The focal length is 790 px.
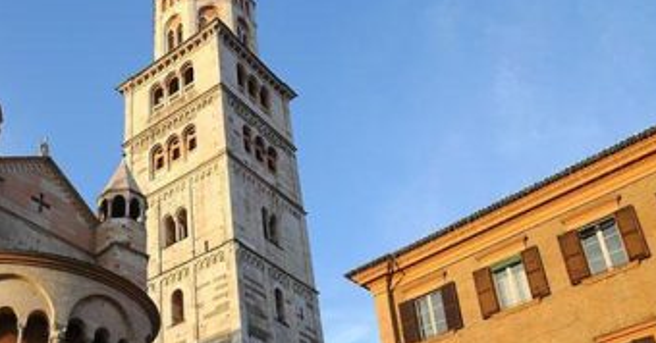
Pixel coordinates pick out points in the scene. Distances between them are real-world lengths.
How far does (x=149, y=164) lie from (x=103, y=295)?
23855 mm

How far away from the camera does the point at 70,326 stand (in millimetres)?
20216

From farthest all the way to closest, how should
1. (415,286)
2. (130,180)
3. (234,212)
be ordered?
(234,212), (130,180), (415,286)

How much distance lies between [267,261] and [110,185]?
10939 mm

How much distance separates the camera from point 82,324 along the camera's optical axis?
2049 cm

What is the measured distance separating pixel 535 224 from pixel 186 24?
115 ft

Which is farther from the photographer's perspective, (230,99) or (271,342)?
(230,99)

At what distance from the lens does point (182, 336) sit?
36206mm

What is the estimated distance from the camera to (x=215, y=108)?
4291cm

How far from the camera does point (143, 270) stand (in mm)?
29413

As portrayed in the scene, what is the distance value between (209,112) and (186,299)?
436 inches

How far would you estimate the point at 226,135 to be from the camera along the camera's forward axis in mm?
41533

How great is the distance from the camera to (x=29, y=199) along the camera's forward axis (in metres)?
26.7

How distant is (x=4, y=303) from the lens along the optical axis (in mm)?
19764

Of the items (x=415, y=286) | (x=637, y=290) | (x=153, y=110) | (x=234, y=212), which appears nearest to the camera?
(x=637, y=290)

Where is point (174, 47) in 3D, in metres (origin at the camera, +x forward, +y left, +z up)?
(48.97, 9.59, 7.74)

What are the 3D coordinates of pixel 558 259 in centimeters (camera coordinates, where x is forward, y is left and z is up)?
(1939, -529, -208)

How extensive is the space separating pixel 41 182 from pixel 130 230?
3838mm

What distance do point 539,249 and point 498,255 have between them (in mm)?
1016

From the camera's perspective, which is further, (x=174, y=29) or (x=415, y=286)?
(x=174, y=29)

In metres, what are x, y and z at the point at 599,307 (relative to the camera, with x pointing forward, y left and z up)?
(18.14, -5.81, -2.99)

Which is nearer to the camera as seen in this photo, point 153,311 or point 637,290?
point 637,290

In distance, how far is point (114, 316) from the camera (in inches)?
855
